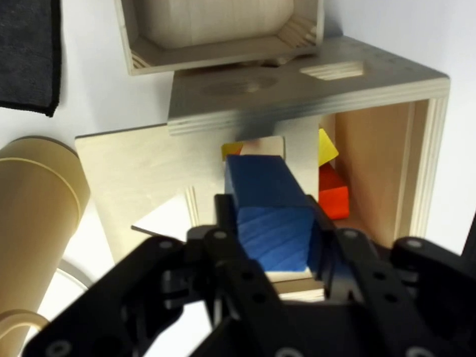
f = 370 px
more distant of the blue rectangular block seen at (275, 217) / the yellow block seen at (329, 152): the yellow block
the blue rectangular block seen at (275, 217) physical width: 1.2 inches
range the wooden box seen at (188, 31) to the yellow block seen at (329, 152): 5.9 inches
